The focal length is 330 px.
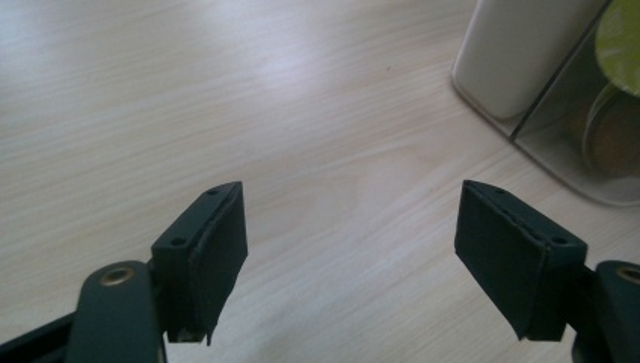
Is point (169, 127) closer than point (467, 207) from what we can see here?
No

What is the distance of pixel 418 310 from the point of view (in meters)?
0.151

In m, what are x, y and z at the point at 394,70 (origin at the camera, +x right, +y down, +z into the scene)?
(0.058, -0.086, 0.253)

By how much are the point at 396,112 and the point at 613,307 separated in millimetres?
186

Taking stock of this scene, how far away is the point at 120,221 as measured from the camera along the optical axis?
172 mm

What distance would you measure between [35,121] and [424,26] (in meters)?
0.306

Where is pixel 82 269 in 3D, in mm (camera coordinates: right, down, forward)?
(-115, 42, 156)

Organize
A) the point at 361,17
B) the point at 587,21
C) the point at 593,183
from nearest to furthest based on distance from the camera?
the point at 587,21 → the point at 593,183 → the point at 361,17

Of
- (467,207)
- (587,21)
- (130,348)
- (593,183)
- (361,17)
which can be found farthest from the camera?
(361,17)

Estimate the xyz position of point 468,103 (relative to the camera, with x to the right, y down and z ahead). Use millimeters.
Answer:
(106, -56, 234)

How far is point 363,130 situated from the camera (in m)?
0.215

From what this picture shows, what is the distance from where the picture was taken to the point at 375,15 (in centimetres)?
29.9

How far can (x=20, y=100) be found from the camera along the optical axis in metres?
0.221

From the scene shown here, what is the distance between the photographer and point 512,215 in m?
0.077

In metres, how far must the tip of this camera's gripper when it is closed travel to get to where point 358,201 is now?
0.071

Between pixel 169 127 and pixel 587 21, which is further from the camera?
pixel 169 127

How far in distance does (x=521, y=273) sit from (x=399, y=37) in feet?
0.834

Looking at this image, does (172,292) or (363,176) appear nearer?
(172,292)

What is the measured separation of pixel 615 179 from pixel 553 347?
4.10 inches

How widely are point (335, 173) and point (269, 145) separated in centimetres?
4.6

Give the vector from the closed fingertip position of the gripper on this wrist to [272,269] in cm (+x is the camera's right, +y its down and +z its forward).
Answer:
(-3.3, 3.6, 4.7)

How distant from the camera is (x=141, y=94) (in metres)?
0.228

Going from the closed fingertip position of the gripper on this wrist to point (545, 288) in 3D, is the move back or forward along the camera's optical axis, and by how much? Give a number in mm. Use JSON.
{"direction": "back", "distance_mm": 46}

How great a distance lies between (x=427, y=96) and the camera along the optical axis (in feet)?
0.777

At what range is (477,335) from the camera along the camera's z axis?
146mm

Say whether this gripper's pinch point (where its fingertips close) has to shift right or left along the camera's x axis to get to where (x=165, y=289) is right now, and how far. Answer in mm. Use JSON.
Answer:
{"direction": "left", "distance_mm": 42}

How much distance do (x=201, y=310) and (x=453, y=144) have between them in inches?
7.36
